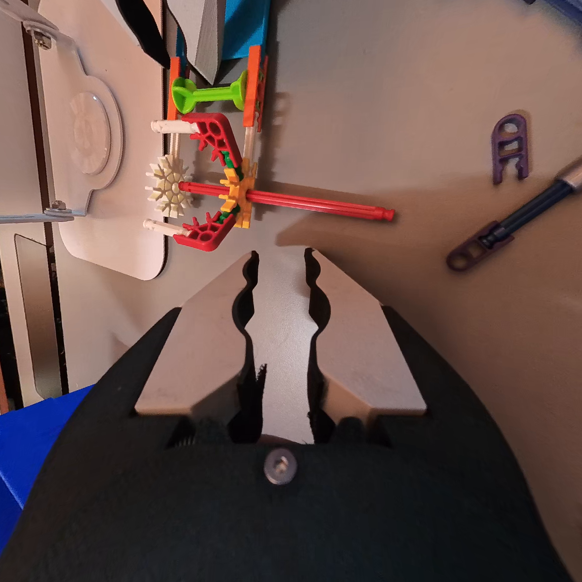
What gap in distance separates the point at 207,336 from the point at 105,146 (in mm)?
212

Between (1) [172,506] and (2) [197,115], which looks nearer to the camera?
(1) [172,506]

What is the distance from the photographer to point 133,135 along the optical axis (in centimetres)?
19.5

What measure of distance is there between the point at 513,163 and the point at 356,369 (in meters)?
0.105

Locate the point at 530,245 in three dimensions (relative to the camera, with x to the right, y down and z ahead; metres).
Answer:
(0.095, -0.018, 0.109)

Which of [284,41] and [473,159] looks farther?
[284,41]

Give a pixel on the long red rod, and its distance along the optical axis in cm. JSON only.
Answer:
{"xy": [309, 202], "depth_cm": 13.5}

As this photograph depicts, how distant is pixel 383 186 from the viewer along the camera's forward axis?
0.129 meters

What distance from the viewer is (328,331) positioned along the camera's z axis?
3.33 inches

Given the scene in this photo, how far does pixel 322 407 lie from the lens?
7.8cm

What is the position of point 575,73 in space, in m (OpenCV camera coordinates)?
(0.098, -0.075, 0.093)

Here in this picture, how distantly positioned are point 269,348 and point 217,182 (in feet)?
0.382

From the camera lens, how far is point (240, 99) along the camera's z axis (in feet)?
0.451

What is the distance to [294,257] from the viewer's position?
0.521 ft

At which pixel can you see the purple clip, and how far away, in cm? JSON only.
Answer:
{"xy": [510, 150], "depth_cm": 10.5}

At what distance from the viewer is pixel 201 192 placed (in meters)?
0.160

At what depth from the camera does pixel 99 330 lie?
28.5cm

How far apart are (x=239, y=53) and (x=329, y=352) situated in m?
0.168
